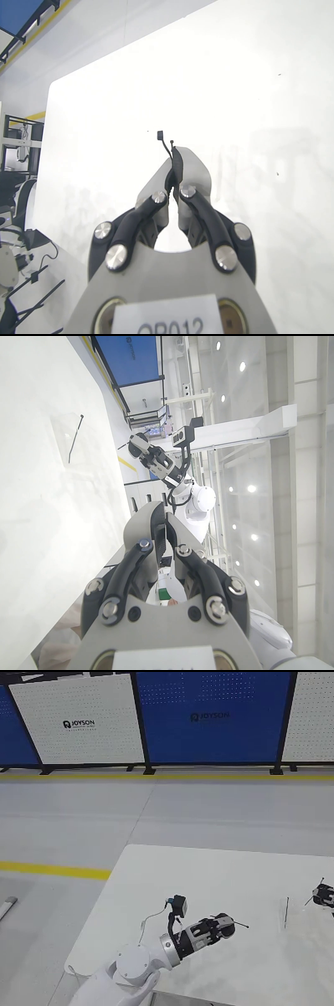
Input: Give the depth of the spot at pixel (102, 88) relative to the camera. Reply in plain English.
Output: Relative to the camera, the spot at pixel (102, 88) sits at a depth of 402 mm.
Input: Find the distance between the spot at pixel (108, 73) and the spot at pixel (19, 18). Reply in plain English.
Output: The estimated distance from the spot at pixel (19, 18) to the spot at pixel (108, 73) is 3488 mm.
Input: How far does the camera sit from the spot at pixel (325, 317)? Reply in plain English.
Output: The distance from the camera to the spot at pixel (325, 317) is 149 mm.
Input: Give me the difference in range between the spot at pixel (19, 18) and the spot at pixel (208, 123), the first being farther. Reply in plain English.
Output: The spot at pixel (19, 18) sits deeper in the scene than the spot at pixel (208, 123), by 1973 mm.
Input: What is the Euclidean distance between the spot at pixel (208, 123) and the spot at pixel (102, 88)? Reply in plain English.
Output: Measured point to point, the spot at pixel (208, 123) and the spot at pixel (102, 88) are 339 mm apart.
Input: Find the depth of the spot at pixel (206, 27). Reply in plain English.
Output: Seen from the camera, the spot at pixel (206, 27) lies at a depth of 240 mm.
